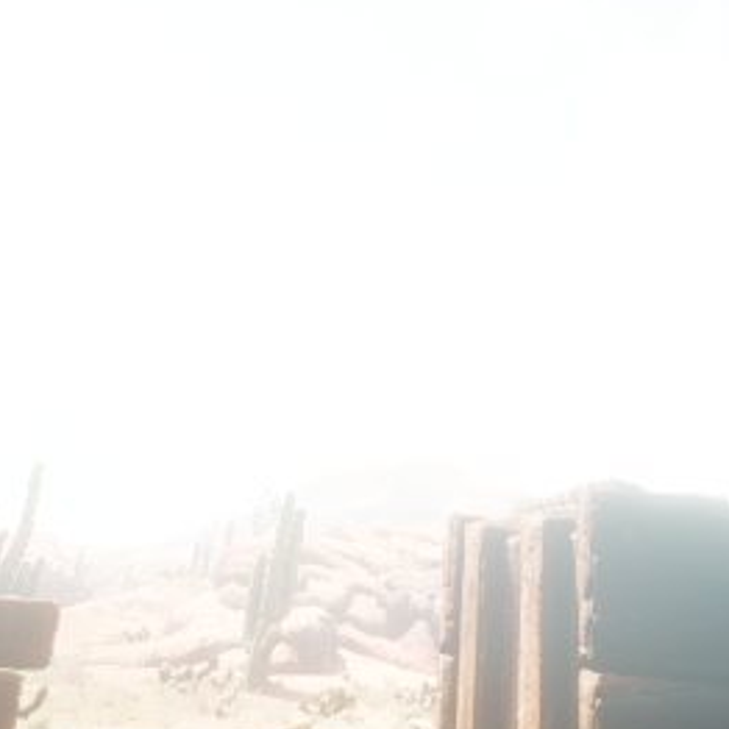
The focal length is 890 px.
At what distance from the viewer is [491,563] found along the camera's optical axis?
78.0 inches

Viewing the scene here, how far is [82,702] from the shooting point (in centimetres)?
1337

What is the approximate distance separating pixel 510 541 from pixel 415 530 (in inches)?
1355

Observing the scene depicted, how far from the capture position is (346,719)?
1397 cm

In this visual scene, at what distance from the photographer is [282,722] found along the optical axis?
43.8ft

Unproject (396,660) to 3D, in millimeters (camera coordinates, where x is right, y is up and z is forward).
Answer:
(1121, -8266, 28439)

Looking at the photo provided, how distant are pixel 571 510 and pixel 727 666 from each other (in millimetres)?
357

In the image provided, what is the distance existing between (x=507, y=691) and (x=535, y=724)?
0.23m

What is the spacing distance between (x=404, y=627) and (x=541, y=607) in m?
29.3

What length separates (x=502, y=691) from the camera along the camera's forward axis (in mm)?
1929

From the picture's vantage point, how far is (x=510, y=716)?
1881mm

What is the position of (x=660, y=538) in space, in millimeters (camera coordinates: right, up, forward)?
(533, -291, 1637)

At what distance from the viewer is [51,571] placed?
5062 centimetres

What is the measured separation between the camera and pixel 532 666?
5.63 feet

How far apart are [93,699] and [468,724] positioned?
1273 centimetres

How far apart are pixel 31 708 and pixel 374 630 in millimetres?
19851

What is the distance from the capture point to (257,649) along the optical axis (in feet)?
59.3

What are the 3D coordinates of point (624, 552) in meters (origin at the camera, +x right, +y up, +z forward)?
(0.46, -0.31, 1.61)
